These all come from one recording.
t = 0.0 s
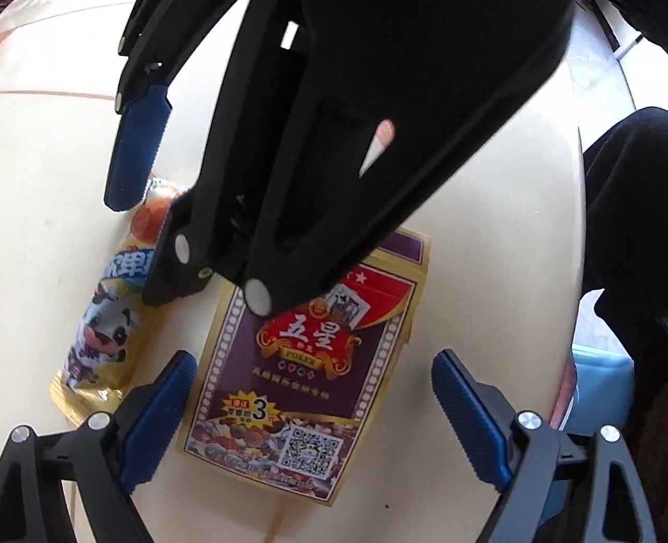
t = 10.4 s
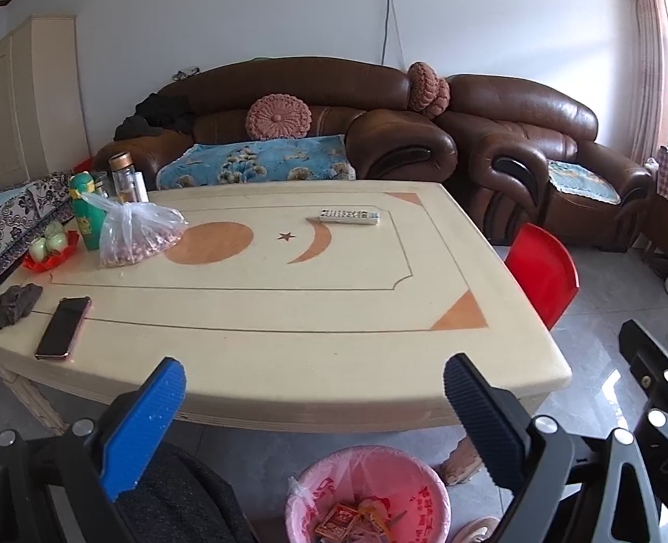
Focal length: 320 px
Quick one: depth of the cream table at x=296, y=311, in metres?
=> 0.503 m.
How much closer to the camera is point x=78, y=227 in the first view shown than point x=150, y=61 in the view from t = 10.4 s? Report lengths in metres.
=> 1.621 m.
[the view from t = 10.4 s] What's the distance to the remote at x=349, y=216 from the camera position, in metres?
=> 0.745 m.
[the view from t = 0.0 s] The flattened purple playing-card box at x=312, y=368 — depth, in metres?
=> 0.096 m.
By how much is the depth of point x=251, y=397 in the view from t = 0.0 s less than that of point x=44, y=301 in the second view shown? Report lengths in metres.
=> 0.396 m.
